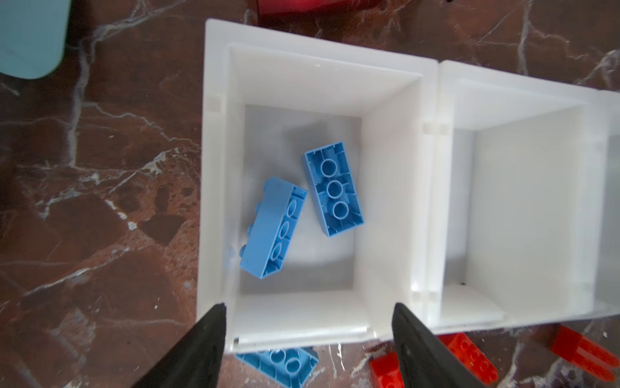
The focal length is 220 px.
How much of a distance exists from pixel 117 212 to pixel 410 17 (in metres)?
0.288

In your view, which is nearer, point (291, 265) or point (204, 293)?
point (204, 293)

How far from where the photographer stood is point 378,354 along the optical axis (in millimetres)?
210

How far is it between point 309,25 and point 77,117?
184 mm

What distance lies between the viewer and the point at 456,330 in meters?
0.179

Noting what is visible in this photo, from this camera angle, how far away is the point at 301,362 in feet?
0.603

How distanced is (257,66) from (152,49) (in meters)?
0.104

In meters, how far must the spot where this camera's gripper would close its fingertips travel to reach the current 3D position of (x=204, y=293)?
0.049

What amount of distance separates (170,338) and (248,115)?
176mm

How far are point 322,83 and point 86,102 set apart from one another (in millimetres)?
168

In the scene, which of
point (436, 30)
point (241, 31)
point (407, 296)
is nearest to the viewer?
point (241, 31)

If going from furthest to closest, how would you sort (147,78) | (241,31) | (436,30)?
(436,30) > (147,78) > (241,31)

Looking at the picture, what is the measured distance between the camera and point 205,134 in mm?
99

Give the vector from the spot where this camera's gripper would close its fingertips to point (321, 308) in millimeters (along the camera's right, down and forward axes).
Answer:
(10, 32, 73)

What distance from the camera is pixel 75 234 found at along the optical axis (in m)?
0.157

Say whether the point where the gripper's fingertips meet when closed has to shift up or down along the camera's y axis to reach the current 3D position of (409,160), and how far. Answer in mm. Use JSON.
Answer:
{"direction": "up", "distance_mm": 68}

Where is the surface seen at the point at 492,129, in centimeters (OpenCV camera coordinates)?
(17.1, -5.5, 20.2)

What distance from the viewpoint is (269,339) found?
0.147 metres

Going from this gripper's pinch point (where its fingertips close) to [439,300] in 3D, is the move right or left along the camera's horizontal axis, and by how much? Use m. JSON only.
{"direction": "right", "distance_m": 0.076}

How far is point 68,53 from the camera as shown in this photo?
0.496 ft

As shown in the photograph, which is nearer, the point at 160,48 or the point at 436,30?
the point at 160,48

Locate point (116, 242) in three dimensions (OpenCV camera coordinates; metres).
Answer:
(-0.144, 0.035, 0.163)

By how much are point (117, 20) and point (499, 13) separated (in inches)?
13.27

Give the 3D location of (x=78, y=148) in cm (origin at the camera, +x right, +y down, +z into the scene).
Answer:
(-16.4, -2.9, 15.5)

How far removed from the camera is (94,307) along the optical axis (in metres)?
0.162

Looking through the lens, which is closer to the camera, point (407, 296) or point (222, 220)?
point (222, 220)

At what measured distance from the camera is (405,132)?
132 mm
